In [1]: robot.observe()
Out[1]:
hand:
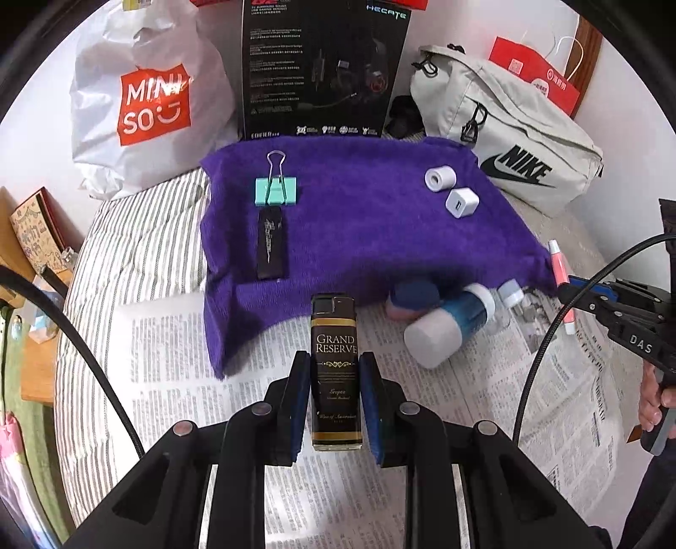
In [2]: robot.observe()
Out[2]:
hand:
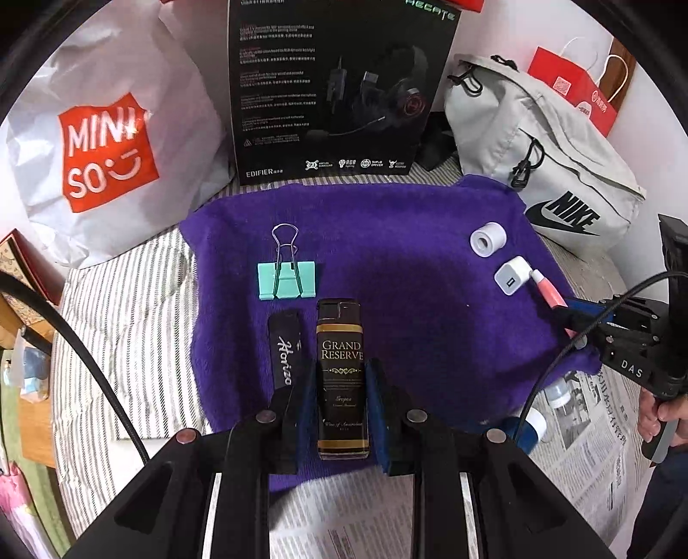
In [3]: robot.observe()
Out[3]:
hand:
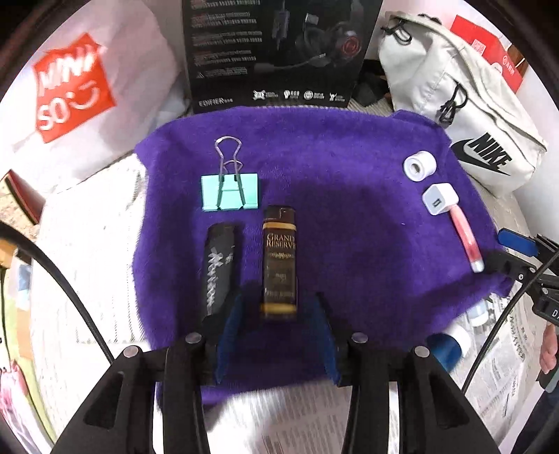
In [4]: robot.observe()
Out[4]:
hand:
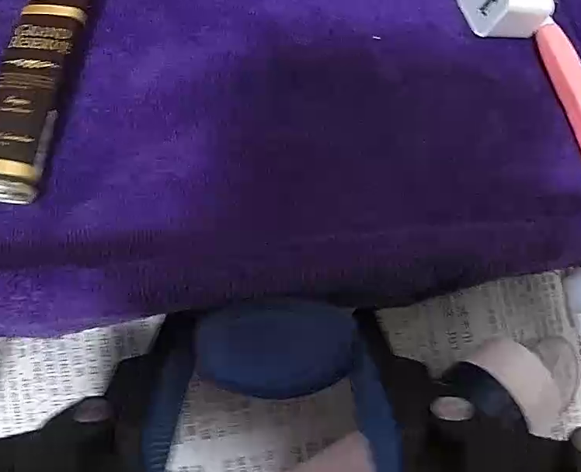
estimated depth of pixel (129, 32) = 6 in.
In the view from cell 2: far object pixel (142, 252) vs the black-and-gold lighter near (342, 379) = Pixel (142, 252).
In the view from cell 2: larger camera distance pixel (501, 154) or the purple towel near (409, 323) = Pixel (501, 154).
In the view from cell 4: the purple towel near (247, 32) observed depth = 6 in.
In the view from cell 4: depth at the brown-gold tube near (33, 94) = 5 in.
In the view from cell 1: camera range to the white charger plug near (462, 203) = 10 in.
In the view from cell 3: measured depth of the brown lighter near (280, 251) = 5 in.
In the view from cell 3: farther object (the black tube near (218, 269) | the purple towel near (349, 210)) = The purple towel.
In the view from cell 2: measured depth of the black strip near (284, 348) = 6 in.
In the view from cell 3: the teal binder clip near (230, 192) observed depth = 6 in.
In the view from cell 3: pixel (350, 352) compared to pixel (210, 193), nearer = Pixel (350, 352).
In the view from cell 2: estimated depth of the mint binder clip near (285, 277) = 7 in.
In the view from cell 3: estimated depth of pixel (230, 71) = 7 in.
